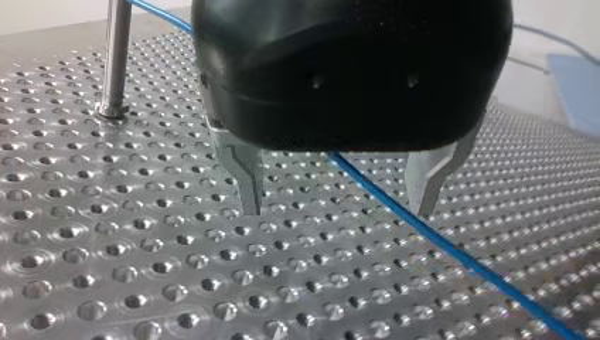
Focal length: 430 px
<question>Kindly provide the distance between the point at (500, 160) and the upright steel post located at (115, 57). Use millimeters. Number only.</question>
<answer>349</answer>
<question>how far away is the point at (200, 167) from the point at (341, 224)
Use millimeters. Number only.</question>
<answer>86</answer>
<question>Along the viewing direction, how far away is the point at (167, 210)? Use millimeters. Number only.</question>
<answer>203</answer>
